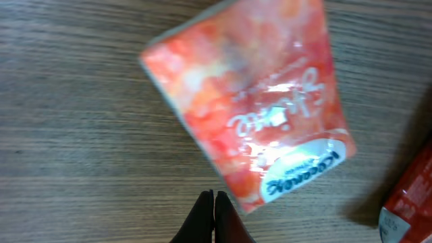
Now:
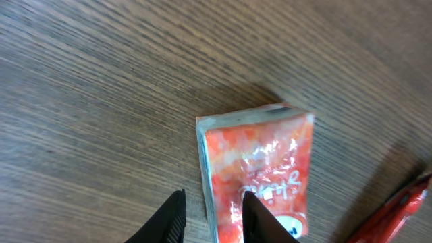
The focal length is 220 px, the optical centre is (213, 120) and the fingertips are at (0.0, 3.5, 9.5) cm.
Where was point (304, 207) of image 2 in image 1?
[340, 120]
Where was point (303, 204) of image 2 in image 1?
[338, 116]
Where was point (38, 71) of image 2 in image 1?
out of view
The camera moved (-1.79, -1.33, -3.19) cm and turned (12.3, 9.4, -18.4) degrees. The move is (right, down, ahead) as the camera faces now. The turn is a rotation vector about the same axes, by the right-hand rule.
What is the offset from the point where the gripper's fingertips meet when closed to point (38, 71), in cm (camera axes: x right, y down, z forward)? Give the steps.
Match in image 1: out of view, so can't triangulate
Depth by eye ≈ 9.5 cm
Right of the camera ≈ -7.7 cm
Down from the camera ≈ -2.2 cm
From the fingertips = (right, down, depth) - fingertips = (-7.7, -2.2, 9.5) - (0.0, 3.5, 9.5) = (-7.7, -5.7, 0.0) cm
Between the fingers? no
